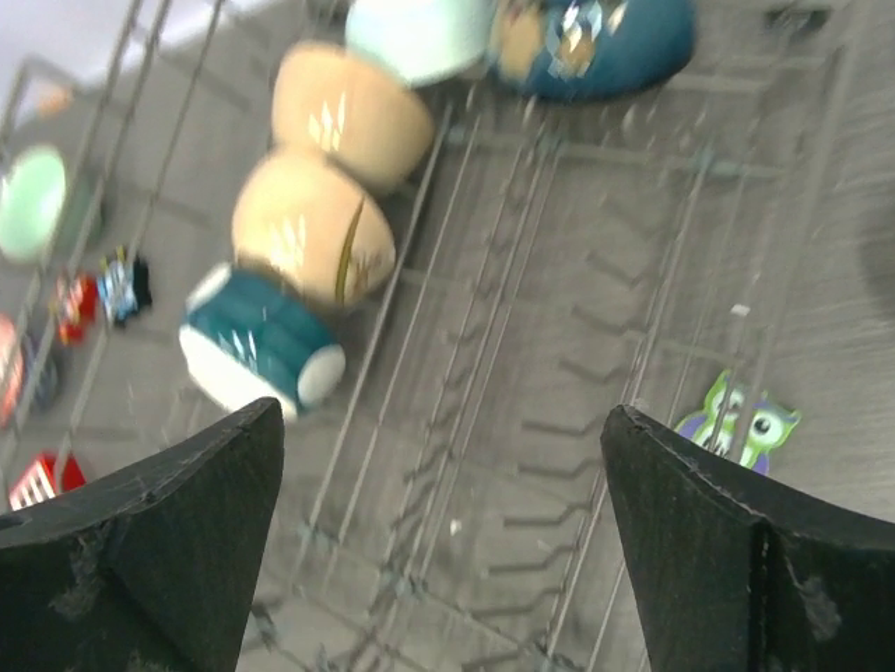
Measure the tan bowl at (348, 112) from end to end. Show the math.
Real size ≈ 10.8 cm
Edges: (276, 78), (423, 155)
Size in the image = √((423 − 276)² + (155 − 78)²) = 166 px
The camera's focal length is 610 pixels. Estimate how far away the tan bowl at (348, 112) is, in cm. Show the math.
Distance = focal length × real size / size in the image = 610 × 10.8 / 166 = 39.7 cm
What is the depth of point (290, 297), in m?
0.379
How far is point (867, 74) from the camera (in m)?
0.361
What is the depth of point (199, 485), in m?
0.099
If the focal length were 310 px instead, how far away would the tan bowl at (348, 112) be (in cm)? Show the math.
Distance = focal length × real size / size in the image = 310 × 10.8 / 166 = 20.2 cm
